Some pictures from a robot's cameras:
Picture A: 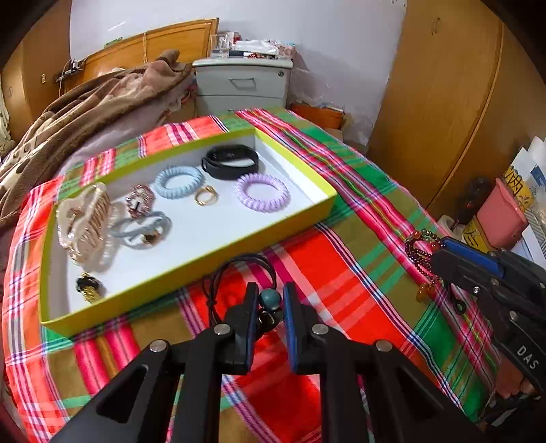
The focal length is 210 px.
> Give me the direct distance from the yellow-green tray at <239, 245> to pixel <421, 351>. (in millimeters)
Around 176 millimeters.
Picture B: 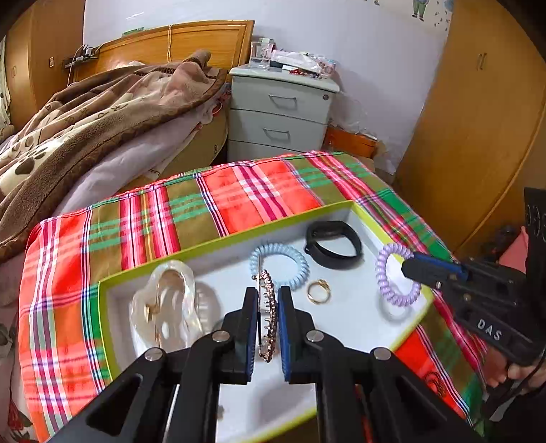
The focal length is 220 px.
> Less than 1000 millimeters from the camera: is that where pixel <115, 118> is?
yes
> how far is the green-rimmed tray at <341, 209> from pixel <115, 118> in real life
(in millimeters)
I'd say 533 millimeters.
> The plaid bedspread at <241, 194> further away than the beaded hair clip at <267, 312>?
yes
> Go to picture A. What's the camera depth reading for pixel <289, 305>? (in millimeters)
It's roughly 96 millimeters from the lens.
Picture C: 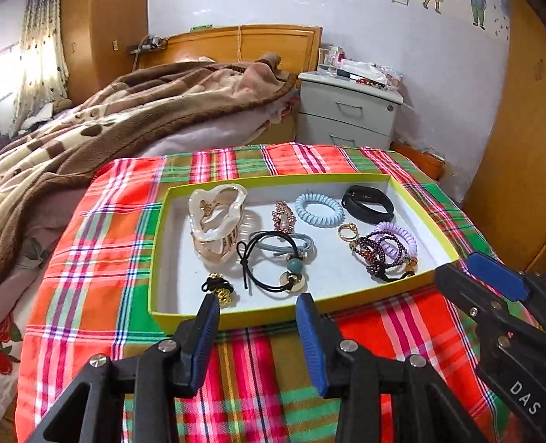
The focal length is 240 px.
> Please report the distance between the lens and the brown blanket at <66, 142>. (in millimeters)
I'd say 520 millimeters.
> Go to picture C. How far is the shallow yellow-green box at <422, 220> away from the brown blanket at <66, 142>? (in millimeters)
That's roughly 910 millimeters.
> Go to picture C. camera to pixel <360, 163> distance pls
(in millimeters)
Roughly 373 millimeters.
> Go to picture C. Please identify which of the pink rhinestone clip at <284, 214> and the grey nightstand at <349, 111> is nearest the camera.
The nearer one is the pink rhinestone clip.
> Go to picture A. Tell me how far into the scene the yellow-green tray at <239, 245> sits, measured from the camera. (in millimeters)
About 145 millimeters from the camera.
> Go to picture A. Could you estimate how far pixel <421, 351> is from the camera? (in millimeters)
122 millimeters from the camera.
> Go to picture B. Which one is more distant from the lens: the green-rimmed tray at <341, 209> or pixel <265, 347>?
I think the green-rimmed tray at <341, 209>.
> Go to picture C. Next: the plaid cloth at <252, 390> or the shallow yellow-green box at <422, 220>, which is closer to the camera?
It's the plaid cloth.
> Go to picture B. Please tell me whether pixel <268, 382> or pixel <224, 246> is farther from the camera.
Pixel <224, 246> is further away.
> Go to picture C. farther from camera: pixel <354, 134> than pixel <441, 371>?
yes
